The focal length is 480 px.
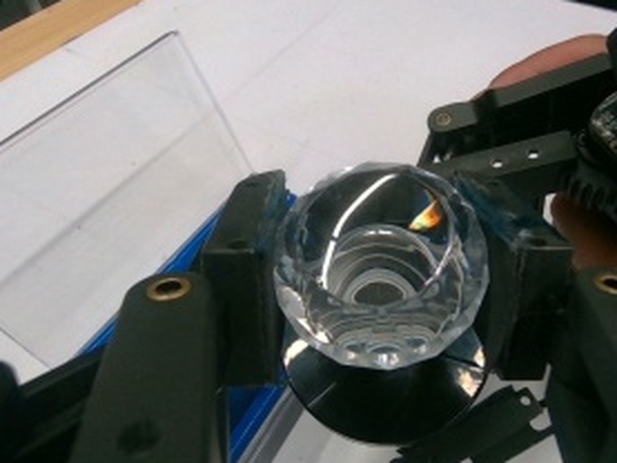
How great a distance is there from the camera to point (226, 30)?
1.304 ft

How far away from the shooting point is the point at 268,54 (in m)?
0.374

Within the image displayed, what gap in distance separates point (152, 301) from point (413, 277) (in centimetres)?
4.5

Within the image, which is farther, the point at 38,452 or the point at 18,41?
the point at 18,41

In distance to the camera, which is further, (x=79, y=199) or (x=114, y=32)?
(x=114, y=32)

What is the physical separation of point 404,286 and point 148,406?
0.049 m

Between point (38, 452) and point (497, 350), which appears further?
point (497, 350)

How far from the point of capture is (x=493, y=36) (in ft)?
1.259

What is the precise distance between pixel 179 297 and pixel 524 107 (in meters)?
0.115

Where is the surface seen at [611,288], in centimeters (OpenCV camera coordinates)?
(4.8, 0.9, 7.2)

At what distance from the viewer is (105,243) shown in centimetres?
23.9

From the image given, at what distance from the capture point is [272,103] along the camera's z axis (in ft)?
1.105

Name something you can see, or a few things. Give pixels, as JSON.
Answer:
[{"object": "faceted glass knob", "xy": [379, 266]}]

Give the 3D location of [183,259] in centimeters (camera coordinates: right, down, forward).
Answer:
(-6.0, 1.4, 23.7)

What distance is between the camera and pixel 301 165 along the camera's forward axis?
0.297m

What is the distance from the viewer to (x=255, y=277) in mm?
81

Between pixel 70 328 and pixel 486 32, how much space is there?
367 mm

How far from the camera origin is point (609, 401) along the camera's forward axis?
0.195ft
